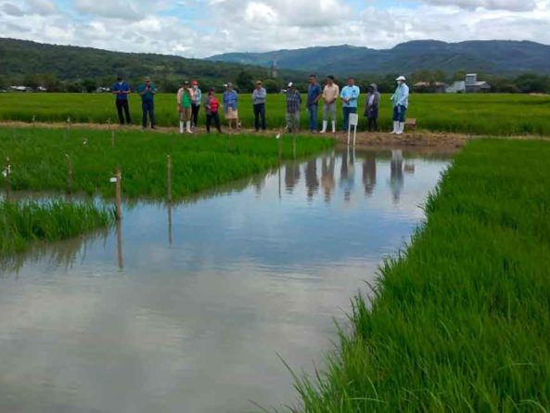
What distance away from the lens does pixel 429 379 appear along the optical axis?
9.49ft

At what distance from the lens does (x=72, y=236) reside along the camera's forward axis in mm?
6907

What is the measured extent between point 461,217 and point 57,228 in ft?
12.6

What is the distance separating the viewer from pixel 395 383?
2980mm

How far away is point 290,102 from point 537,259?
12485mm

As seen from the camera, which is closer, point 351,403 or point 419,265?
point 351,403

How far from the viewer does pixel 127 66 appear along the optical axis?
73.3 metres

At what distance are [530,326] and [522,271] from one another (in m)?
0.93

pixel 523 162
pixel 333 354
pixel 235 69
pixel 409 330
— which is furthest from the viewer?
pixel 235 69

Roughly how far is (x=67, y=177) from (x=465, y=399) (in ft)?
25.8

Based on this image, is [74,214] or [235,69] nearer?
[74,214]

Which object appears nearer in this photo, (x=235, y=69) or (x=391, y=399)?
(x=391, y=399)

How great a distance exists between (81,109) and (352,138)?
10.4 metres

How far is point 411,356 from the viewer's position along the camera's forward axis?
322cm

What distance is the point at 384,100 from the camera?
3063cm

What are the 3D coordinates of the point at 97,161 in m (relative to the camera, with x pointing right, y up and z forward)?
(-2.69, 0.68, 10.46)

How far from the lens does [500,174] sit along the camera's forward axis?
29.0 ft

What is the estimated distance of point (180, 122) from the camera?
16.9 m

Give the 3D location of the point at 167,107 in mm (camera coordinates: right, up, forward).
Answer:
(-3721, 3433, 23955)

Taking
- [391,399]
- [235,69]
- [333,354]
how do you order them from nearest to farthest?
[391,399] → [333,354] → [235,69]

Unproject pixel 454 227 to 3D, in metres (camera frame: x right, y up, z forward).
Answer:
(1.48, -0.18, 5.80)

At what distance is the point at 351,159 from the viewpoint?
14009mm

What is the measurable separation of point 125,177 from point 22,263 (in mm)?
3737
